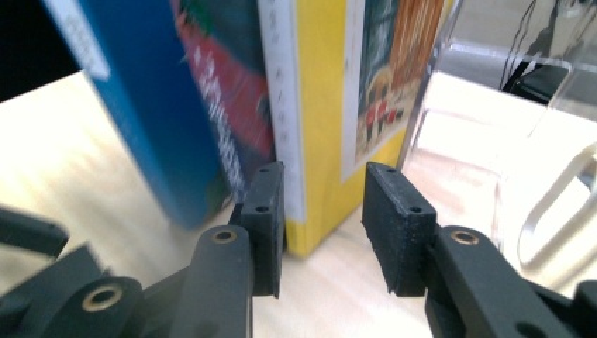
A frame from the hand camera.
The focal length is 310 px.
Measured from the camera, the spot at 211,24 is 10cm away.
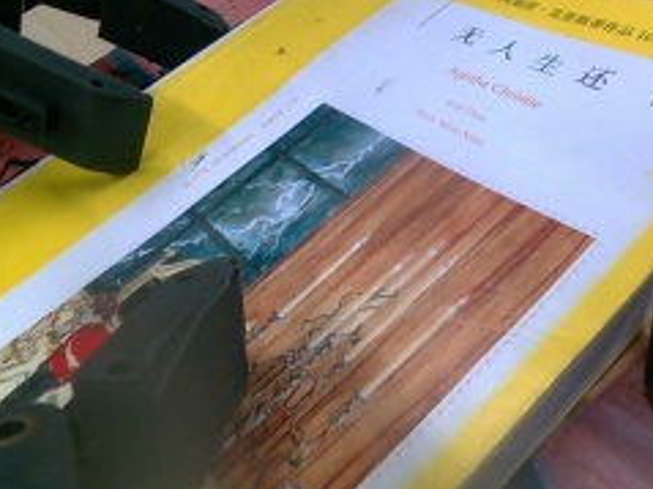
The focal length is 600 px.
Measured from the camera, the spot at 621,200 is 10cm away.
